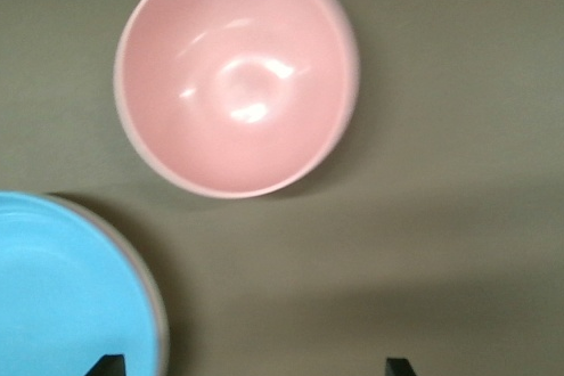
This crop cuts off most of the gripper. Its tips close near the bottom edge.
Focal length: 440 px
if the hand moves 0.4 metres straight ahead, does it still fall short of the small pink bowl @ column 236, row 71
Answer:
no
What is the Euclidean distance from the gripper fingertips to the blue dish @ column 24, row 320?
Answer:
0.234 metres
Could you tell me how far to the left or right the small pink bowl is from the fingers?
Answer:
left 0.023 metres
